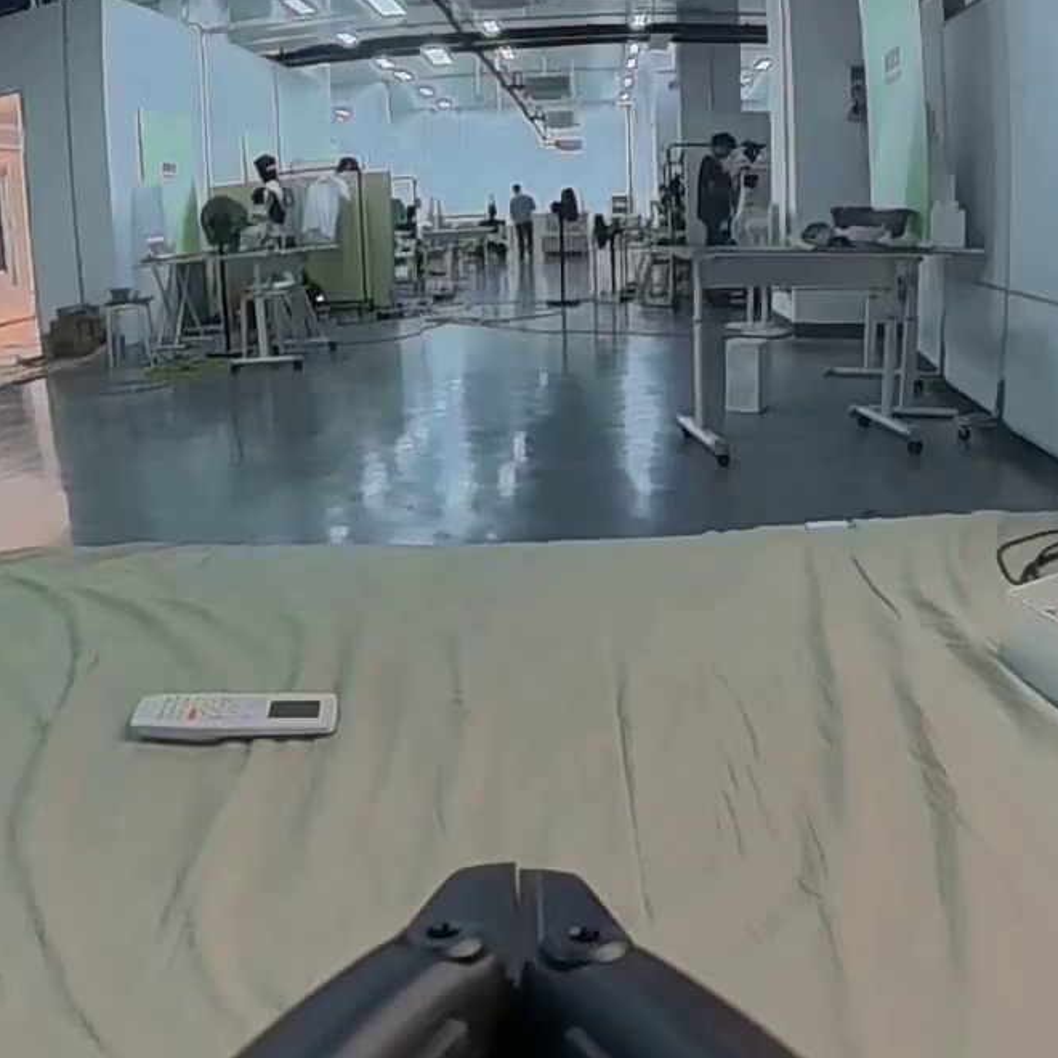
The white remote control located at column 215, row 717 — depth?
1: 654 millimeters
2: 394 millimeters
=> 1: 654 millimeters
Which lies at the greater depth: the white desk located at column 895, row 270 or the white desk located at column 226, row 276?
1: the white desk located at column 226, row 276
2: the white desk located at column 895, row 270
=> 1: the white desk located at column 226, row 276
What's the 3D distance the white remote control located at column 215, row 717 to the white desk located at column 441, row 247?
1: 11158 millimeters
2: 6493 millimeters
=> 2: 6493 millimeters
